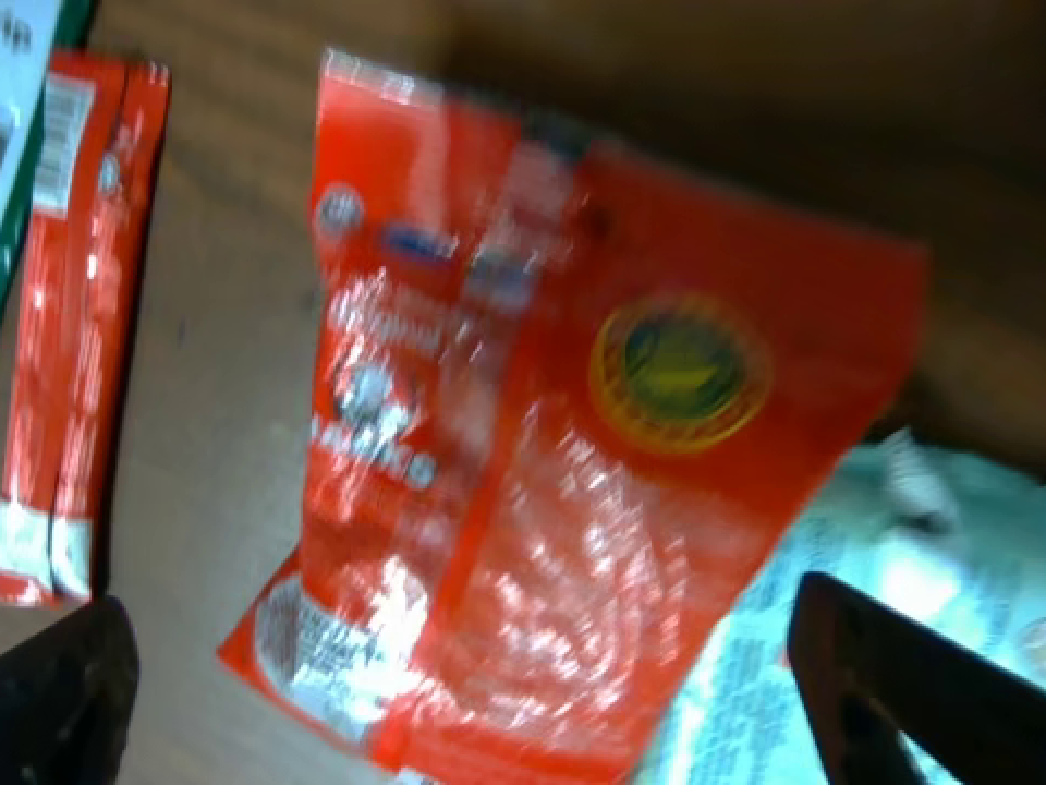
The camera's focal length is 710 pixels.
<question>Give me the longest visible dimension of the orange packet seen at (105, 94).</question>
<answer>Approx. 6.1 in.</answer>
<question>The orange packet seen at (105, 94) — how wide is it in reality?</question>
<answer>Approx. 1.1 in.</answer>
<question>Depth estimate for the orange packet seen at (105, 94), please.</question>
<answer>Approx. 7.0 in.</answer>
